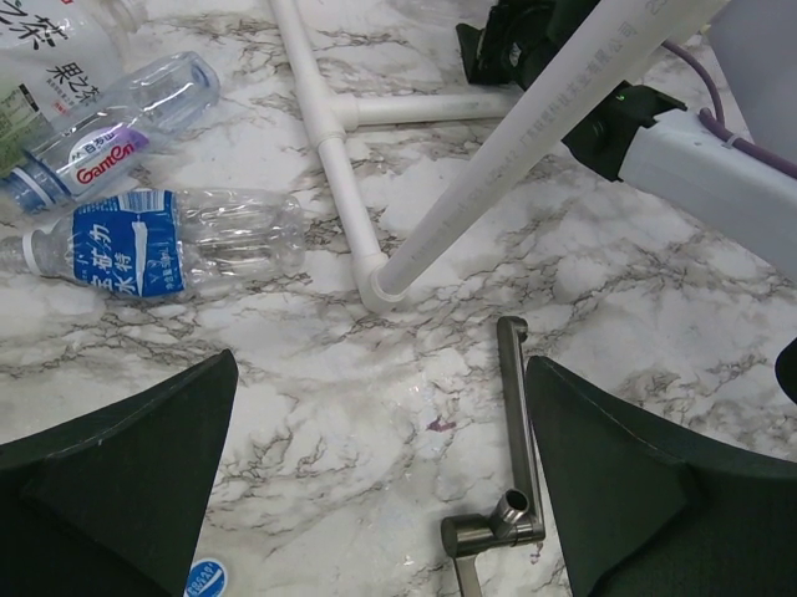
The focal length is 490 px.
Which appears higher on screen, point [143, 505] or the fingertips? the fingertips
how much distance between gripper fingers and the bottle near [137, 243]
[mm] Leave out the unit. 285
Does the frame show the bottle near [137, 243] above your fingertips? yes
